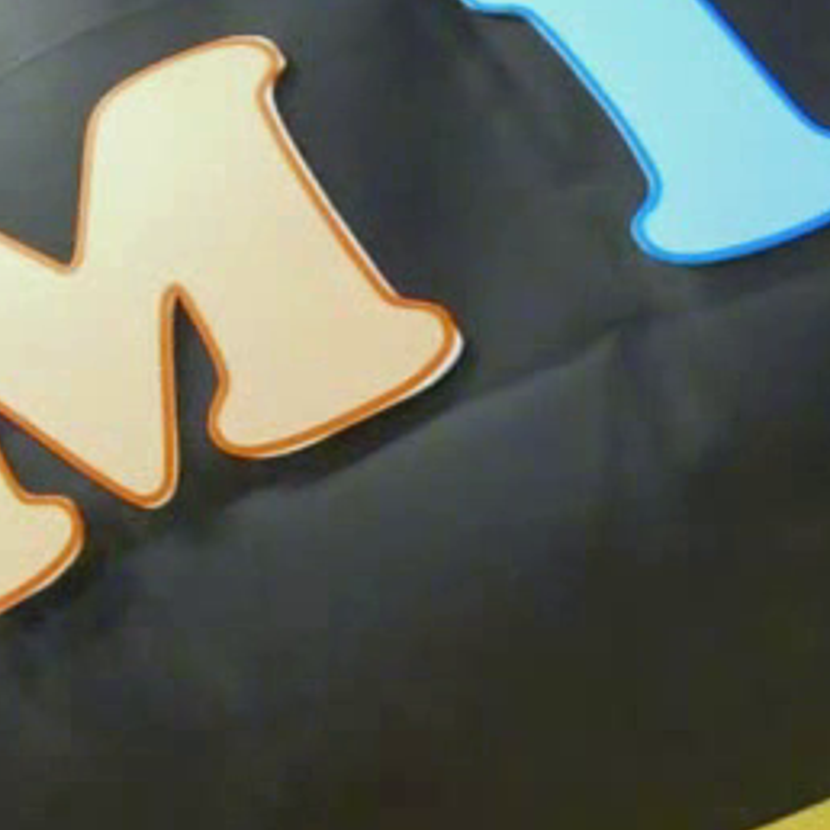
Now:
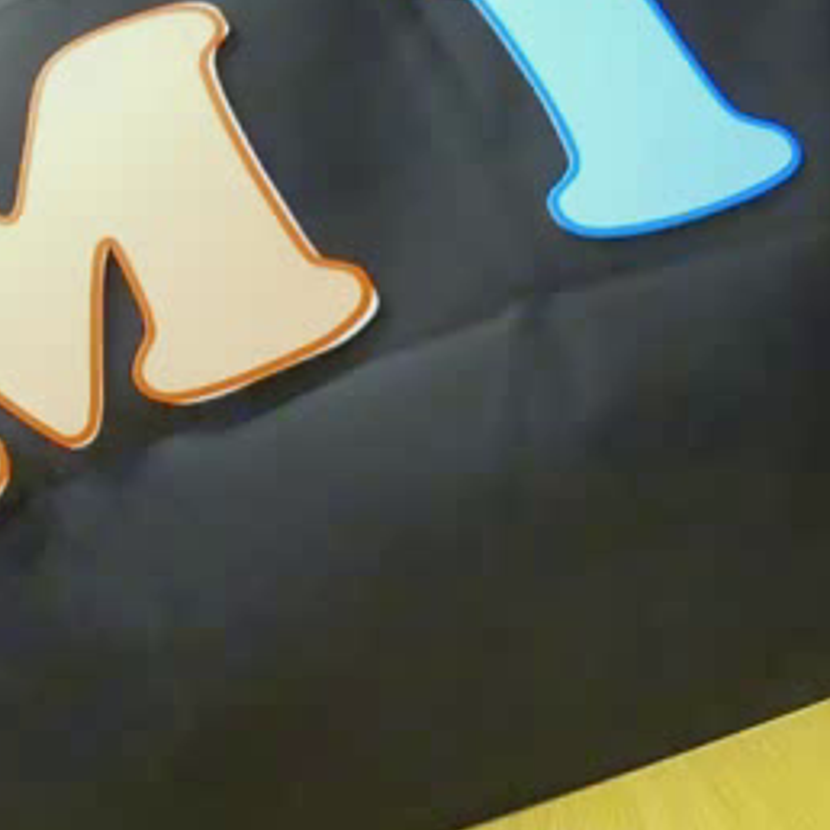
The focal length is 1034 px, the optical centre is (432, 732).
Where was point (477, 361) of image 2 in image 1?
[570, 400]
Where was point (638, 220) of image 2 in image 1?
[726, 244]
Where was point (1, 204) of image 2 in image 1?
[60, 252]
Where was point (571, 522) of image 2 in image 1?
[679, 567]
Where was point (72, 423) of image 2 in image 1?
[147, 480]
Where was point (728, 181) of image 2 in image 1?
[815, 200]
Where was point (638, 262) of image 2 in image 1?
[729, 289]
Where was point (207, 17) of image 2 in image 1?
[260, 51]
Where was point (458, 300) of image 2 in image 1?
[545, 337]
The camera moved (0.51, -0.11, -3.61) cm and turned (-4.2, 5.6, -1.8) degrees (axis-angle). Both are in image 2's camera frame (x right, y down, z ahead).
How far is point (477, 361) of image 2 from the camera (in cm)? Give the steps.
In image 1: (570, 400)
Lens distortion: too large to triangulate
Depth by eye ≈ 54.9 cm
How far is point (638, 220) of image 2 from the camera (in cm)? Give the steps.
In image 1: (726, 244)
Lens distortion: too large to triangulate
Depth by eye ≈ 52.0 cm
